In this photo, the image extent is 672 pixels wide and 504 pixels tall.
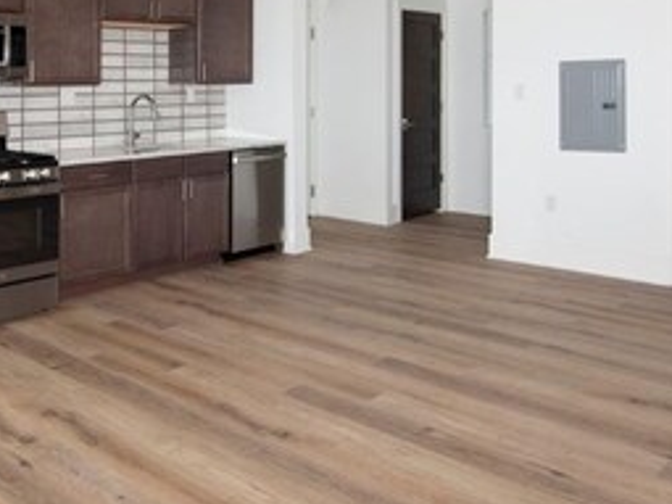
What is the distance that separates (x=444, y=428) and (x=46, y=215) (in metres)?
2.50

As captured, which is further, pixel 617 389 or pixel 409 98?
pixel 409 98

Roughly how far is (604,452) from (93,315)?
106 inches

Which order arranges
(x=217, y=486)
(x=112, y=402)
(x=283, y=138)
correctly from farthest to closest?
1. (x=283, y=138)
2. (x=112, y=402)
3. (x=217, y=486)

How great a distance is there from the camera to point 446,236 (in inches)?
296

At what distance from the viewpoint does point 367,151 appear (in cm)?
812

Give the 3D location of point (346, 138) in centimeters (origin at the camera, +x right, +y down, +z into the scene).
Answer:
(7, -115, 828)

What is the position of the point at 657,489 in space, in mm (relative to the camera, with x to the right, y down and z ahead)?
(975, 732, 3035)

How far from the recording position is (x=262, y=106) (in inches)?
257

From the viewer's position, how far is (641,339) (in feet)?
15.4

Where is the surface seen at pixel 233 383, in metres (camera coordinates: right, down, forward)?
(-0.47, 0.58, 3.68)

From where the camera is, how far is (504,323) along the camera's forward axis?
16.0 feet

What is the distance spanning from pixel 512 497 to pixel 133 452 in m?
1.26

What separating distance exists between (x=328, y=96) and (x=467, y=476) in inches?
231

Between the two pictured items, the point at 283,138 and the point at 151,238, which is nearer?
the point at 151,238

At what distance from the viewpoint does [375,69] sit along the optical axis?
7959 millimetres

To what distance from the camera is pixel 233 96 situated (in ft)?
22.1

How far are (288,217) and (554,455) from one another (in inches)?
144

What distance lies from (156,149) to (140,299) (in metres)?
1.30

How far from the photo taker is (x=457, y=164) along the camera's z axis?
890 cm

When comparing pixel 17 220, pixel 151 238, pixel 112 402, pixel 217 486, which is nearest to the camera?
pixel 217 486

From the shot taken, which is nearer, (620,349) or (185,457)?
(185,457)

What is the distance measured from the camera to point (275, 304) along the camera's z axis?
5036mm
